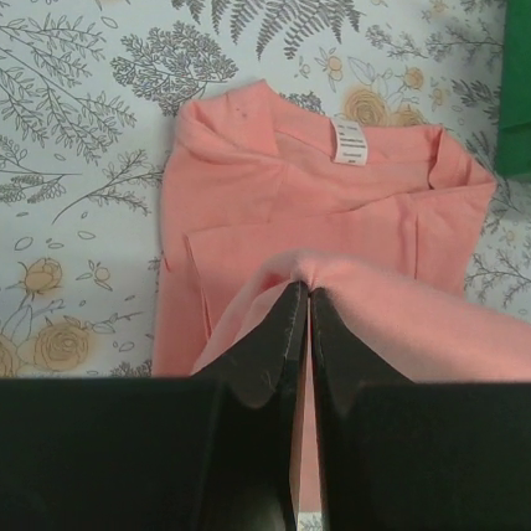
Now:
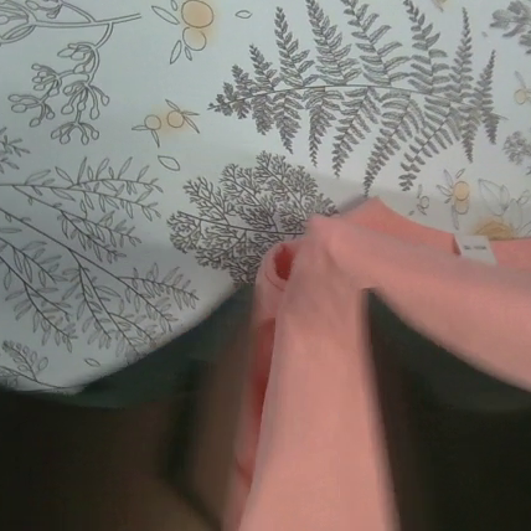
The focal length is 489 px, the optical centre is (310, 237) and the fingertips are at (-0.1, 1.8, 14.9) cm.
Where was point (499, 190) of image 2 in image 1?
[365, 66]
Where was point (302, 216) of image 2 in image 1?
[210, 69]
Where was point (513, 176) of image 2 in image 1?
[376, 57]
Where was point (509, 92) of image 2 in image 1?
out of view
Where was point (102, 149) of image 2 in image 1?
[61, 8]
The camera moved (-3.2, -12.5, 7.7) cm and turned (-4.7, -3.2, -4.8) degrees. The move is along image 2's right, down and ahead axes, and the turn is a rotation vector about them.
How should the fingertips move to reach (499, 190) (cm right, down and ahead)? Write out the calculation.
Match in image 1: (365, 66)
Lens distortion: small
Without the rotation = (365, 66) rotated by (4.7, 3.2, 4.8) degrees = (412, 24)
Shift in y = 24 - 190 = -166 px
Pixels from centre = 24 - 237 = -213 px
Depth = (focal length * move down - pixels from centre * move ahead) / shift = (489 * (-12.5) - (-213) * 7.7) / (-166) = (-6112.5 - (-1640.1)) / (-166) = -4472.4 / (-166) = 26.9 cm
Right of the camera = (x - centre x) * depth / focal length = (499 - 310) * 26.9 / 489 = 10.4 cm
Down from the camera = (y - centre y) * depth / focal length = (190 - 237) * 26.9 / 489 = -2.6 cm
From the fingertips = (right, down, depth) - fingertips = (10.4, -2.6, 26.9) - (-0.1, 1.8, 14.9) = (10.5, -4.4, 12.0) cm
Between the fingers? no
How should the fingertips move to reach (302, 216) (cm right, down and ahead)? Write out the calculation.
Match in image 1: (210, 69)
Lens distortion: small
Without the rotation = (210, 69) rotated by (4.7, 3.2, 4.8) degrees = (252, 18)
Shift in y = 18 - 216 = -198 px
Pixels from centre = 18 - 237 = -219 px
Depth = (focal length * move down - pixels from centre * move ahead) / shift = (489 * (-12.5) - (-219) * 7.7) / (-198) = (-6112.5 - (-1686.3)) / (-198) = -4426.2 / (-198) = 22.4 cm
Right of the camera = (x - centre x) * depth / focal length = (302 - 310) * 22.4 / 489 = -0.4 cm
Down from the camera = (y - centre y) * depth / focal length = (216 - 237) * 22.4 / 489 = -1.0 cm
From the fingertips = (right, down, depth) - fingertips = (-0.4, -1.0, 22.4) - (-0.1, 1.8, 14.9) = (-0.3, -2.8, 7.5) cm
Between the fingers? no
